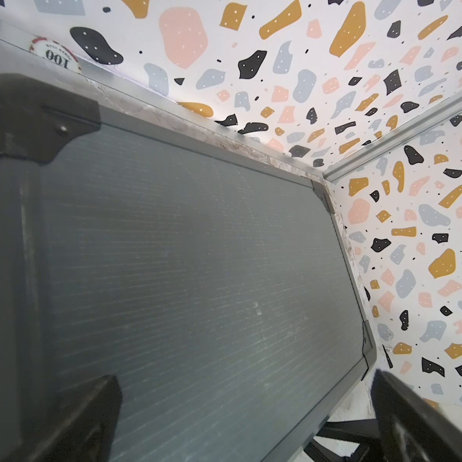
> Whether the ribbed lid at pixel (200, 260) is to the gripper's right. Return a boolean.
False
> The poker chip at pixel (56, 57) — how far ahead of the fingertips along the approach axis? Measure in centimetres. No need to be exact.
22
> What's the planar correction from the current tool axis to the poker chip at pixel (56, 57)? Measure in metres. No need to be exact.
0.17 left; 0.12 up
